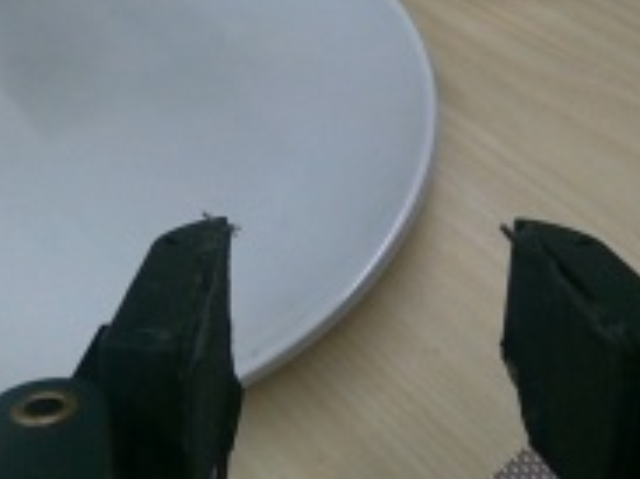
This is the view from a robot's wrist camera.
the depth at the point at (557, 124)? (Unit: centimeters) 23.8 cm
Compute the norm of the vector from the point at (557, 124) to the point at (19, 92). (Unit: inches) 7.1 in
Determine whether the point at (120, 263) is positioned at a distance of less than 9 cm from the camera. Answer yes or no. no
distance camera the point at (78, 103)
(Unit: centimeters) 25.6 cm
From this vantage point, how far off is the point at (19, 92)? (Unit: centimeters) 25.9 cm
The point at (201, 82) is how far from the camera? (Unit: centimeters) 25.6 cm
